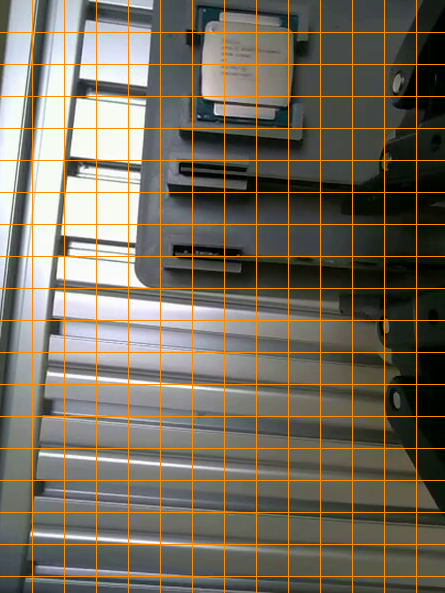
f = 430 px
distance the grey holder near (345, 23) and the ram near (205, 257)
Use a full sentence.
The grey holder near (345, 23) and the ram near (205, 257) are 14.2 cm apart.
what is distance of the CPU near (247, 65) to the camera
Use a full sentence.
The camera is separated from the CPU near (247, 65) by 19.5 cm.
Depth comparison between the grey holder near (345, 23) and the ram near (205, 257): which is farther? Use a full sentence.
As for the grey holder near (345, 23) and the ram near (205, 257), the farther away is the grey holder.
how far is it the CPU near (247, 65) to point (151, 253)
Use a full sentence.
The distance from the CPU near (247, 65) to point (151, 253) is 9.8 cm.
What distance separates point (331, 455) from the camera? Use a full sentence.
The z-distance from the camera to point (331, 455) is 21.9 cm.
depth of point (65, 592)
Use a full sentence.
Point (65, 592) lies at roughly 21.6 cm from the camera.
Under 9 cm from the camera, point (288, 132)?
No.
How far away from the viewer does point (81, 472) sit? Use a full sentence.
From the lens, point (81, 472) is about 21.5 cm away.
